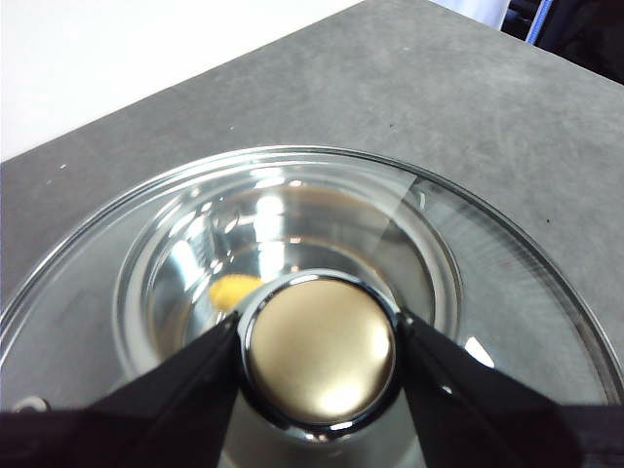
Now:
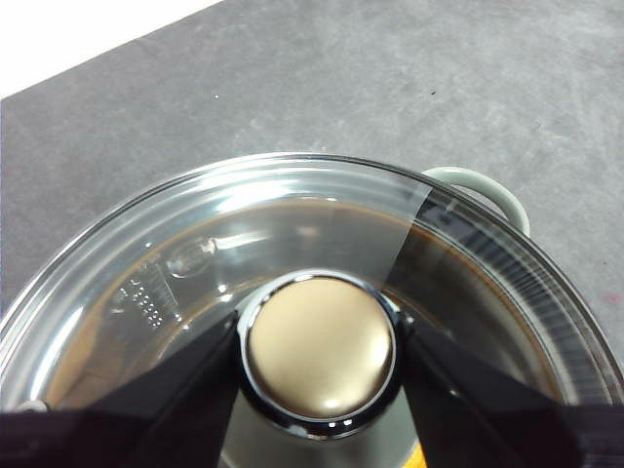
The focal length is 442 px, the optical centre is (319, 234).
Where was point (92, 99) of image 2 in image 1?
[141, 130]
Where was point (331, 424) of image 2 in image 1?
moved
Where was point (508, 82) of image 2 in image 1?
[447, 117]
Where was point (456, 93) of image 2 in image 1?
[408, 125]
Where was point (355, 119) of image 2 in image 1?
[333, 143]
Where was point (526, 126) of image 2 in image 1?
[458, 148]
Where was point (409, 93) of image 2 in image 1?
[373, 125]
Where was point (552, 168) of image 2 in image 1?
[474, 177]
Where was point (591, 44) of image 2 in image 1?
[513, 89]
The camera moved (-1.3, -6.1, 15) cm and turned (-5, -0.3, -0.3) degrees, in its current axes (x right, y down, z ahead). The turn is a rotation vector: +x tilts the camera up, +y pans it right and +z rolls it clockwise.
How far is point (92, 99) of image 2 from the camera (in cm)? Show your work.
Match in image 1: (141, 130)
Lens distortion: small
With the camera's turn undone = (141, 130) rotated by (5, 0.3, 0.3) degrees = (140, 88)
Shift in x = 140 − 92 = 48 px
Pixels from centre = 140 − 319 = -179 px
Depth = (focal length × move right − pixels from centre × move ahead) / shift = (442 × (-1.3) − (-179) × 15) / 48 = (-574.6 − (-2685)) / 48 = 2110.4 / 48 = 44.0 cm
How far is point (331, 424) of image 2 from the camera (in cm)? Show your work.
Match in image 1: it moved, so can't triangulate
Depth ≈ 10.7 cm
